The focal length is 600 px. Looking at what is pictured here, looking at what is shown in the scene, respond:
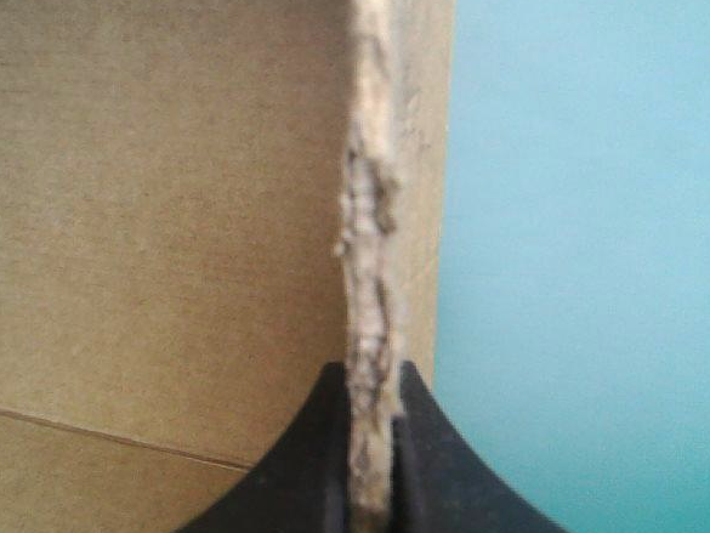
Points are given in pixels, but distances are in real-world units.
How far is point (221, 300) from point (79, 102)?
0.241 ft

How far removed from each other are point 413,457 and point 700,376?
9.69 inches

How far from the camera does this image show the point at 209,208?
18.7 cm

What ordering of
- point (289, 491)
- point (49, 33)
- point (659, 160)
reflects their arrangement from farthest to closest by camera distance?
point (659, 160) > point (49, 33) > point (289, 491)

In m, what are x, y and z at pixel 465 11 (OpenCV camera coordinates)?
(0.049, -0.114, 0.265)

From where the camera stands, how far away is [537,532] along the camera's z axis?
0.067 m

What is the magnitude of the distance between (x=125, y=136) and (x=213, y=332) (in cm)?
6.6

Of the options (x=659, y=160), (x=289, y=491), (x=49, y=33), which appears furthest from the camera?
(x=659, y=160)

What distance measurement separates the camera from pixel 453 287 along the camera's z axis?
0.898ft

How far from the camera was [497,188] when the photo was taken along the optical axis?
27.1 centimetres

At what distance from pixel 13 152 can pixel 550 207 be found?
21.2cm

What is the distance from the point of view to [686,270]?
0.274m

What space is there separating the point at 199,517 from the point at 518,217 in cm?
22.8

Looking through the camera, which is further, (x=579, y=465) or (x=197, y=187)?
(x=579, y=465)

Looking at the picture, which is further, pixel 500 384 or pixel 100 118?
pixel 500 384

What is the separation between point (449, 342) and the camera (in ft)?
0.901

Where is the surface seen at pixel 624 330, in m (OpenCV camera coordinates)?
(0.123, 0.029, 0.276)

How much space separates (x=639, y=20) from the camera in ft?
0.873

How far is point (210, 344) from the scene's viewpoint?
7.77 inches

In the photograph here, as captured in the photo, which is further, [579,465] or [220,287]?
[579,465]

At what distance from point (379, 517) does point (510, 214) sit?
0.204 meters

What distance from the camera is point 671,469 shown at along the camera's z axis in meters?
0.278

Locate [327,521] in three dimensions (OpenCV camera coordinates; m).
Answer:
(-0.003, 0.029, 0.069)
